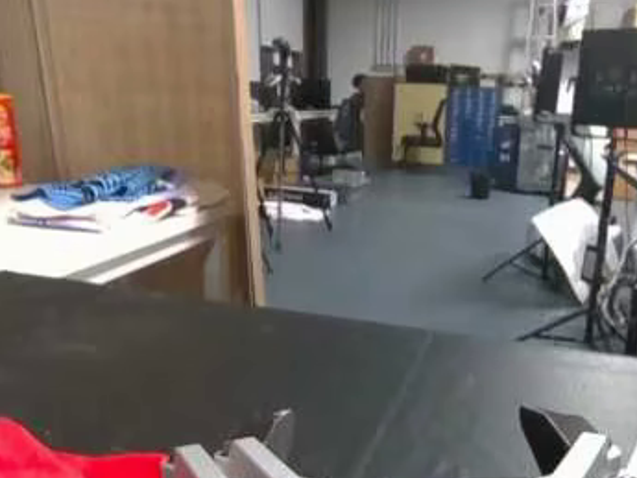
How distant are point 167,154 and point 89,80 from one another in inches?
10.10

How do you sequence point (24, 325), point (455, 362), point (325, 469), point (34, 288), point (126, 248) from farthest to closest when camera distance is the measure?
point (126, 248)
point (34, 288)
point (24, 325)
point (455, 362)
point (325, 469)

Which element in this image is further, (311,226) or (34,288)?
(311,226)

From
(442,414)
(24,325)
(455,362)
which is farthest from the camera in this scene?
(24,325)

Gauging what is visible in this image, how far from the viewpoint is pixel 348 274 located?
3.470 m

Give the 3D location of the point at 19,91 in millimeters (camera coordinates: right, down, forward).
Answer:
(-761, -375, 1664)

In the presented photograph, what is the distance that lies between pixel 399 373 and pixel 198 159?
117.8 cm

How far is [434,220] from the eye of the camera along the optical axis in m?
4.767

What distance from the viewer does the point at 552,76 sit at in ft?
9.216

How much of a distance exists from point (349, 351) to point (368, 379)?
0.192 feet

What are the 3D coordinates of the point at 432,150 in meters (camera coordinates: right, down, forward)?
(1.389, -1.059, 7.304)

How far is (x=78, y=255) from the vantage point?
966 millimetres

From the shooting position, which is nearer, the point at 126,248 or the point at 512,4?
the point at 126,248

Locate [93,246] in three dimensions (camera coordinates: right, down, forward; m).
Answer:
(-0.355, 0.014, 1.005)

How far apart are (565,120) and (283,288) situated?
1.635m

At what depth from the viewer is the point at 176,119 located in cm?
158.8

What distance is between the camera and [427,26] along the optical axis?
717.4 centimetres

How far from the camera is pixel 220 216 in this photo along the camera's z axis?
4.236 ft

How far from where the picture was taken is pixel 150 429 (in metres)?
0.452

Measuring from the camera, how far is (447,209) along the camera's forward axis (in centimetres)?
515.7

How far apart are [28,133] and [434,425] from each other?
5.058 feet

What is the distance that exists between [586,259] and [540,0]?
4.763 m

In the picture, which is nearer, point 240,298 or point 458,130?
point 240,298
